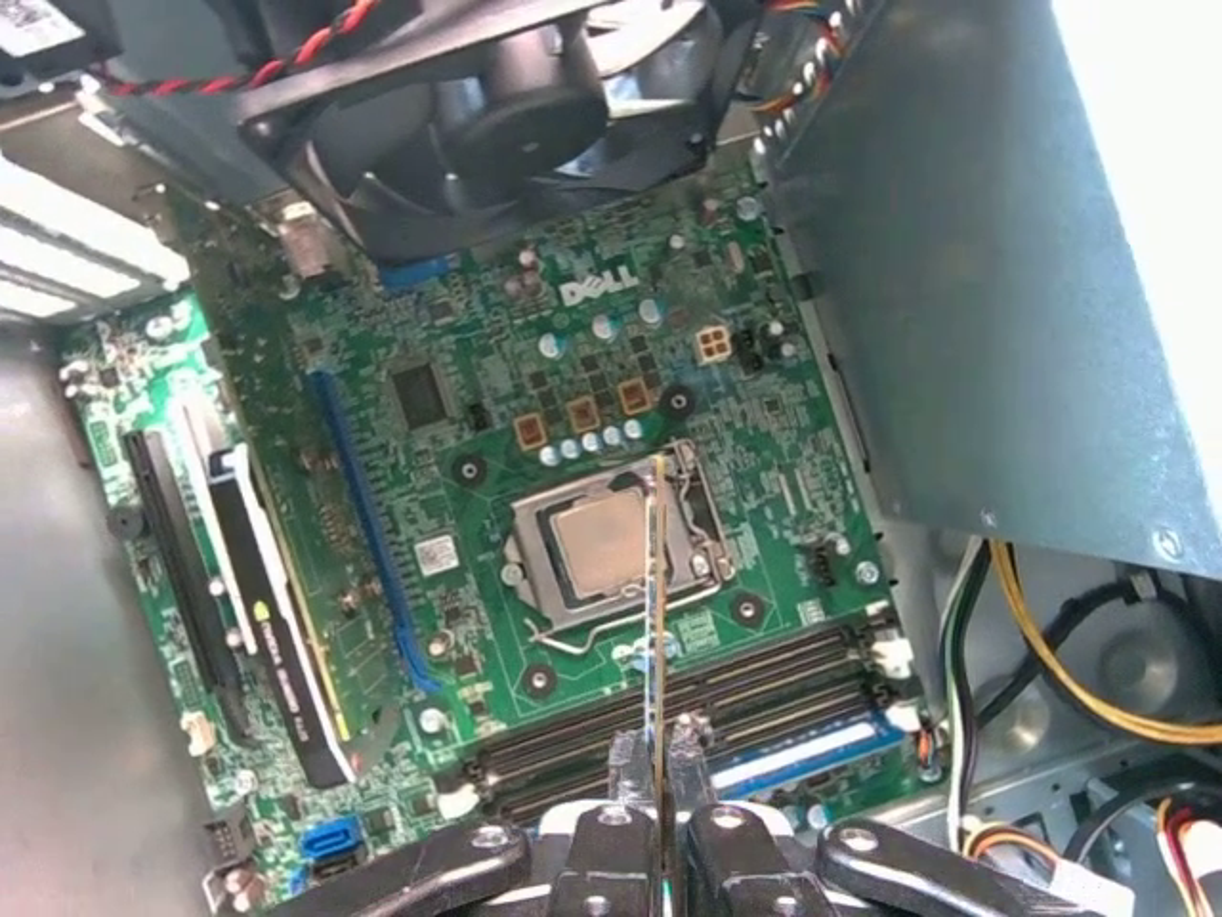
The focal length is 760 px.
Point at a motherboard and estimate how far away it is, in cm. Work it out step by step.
Position in the image: (379, 482)
Edge pixels: (132, 566), (846, 461)
Size in pixels = √((846 − 132)² + (566 − 461)²) = 722 px
Real size ≈ 24.5 cm
Depth = focal length × real size / size in pixels = 760 × 24.5 / 722 = 25.8 cm
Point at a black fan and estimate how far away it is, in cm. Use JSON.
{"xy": [482, 119], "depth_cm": 14.6}
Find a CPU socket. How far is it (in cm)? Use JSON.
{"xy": [579, 530], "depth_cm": 25.3}
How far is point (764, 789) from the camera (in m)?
0.237
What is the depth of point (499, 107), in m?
0.145
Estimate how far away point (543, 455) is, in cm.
25.1
